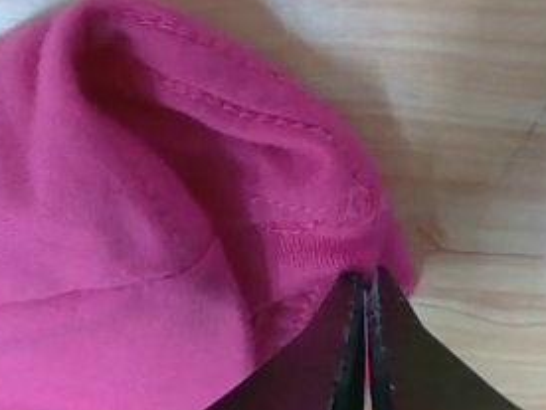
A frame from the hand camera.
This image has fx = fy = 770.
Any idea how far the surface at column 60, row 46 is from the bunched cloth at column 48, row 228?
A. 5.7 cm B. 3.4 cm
B.

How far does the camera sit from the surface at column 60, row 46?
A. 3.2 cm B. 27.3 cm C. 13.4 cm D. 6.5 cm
C.

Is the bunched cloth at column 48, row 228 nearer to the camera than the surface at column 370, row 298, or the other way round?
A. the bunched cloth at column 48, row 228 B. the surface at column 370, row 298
B.

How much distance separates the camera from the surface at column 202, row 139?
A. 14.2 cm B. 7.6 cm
A.

